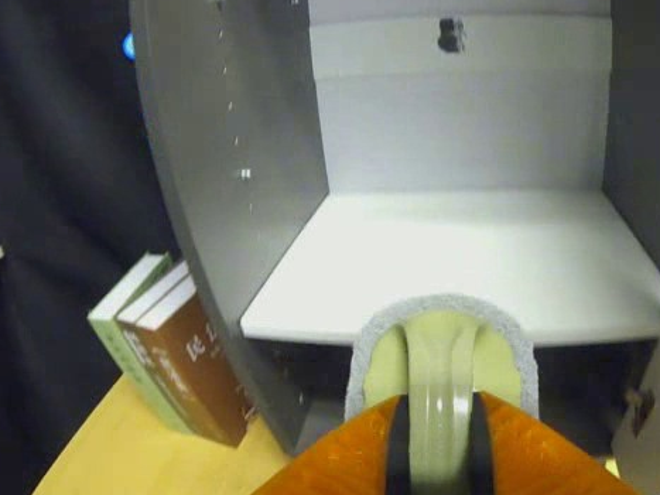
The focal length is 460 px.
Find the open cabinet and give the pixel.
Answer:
[445,37]

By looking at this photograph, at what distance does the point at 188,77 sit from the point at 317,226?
10.20 inches

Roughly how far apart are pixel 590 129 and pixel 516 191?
128mm

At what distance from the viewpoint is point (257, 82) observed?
37.6 centimetres

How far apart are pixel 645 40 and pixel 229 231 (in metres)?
0.41

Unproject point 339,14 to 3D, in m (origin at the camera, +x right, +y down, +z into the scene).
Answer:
(-0.002, -0.308, 0.481)

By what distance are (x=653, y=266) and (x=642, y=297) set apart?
5.4 cm

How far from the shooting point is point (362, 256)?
0.42 m

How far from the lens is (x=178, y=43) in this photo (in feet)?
0.84

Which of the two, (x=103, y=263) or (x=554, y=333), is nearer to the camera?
(x=554, y=333)

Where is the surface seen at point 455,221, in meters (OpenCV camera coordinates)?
(0.129, -0.030, 0.465)

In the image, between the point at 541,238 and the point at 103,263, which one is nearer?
the point at 541,238

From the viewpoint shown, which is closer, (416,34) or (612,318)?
(612,318)

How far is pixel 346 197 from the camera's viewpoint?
56.8 cm

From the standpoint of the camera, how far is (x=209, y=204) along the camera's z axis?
1.034ft

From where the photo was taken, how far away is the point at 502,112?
494mm

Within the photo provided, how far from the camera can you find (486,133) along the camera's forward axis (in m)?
0.51

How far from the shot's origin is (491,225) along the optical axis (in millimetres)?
447
